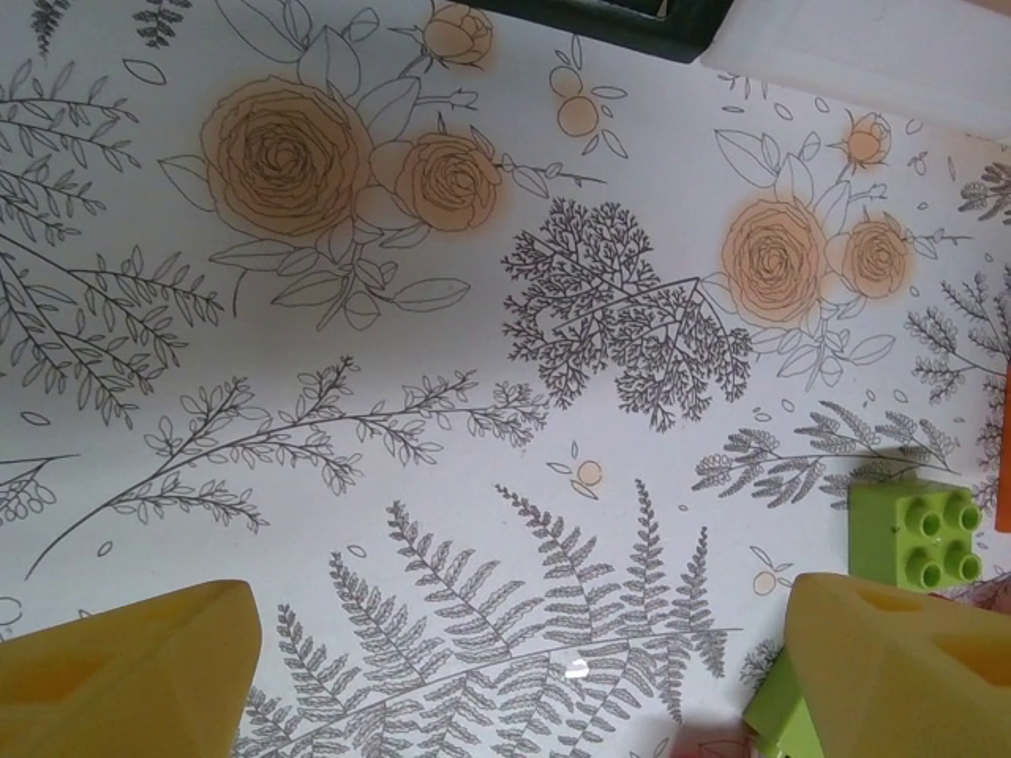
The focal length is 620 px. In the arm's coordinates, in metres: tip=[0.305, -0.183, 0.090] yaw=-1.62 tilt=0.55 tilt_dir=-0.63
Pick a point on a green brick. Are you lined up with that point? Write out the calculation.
Green brick: pixel (917, 537)
Going straight down, the gripper lands at: (431, 508)
Gap right in the picture ≈ 0.149 m
Gap up in the picture ≈ -0.018 m
Picture right, in the arm's axes = (cos(yaw), sin(yaw)) = (cos(-1.62), sin(-1.62)) = (-0.049, -0.999)
Picture up, in the arm's axes = (-sin(yaw), cos(yaw)) = (0.999, -0.049)
Move = gap right × picture right + gap up × picture up = 0.149 × (-0.049, -0.999) + (-0.018) × (0.999, -0.049) = (-0.025, -0.148) m
New position = tip + move = (0.305, -0.183) + (-0.025, -0.148) = (0.280, -0.331) m
Length of the move = √((-0.025)² + (-0.148)²) = 0.150 m
Lined up (within 0.02 m)? 0.150 ≥ 0.02, so no
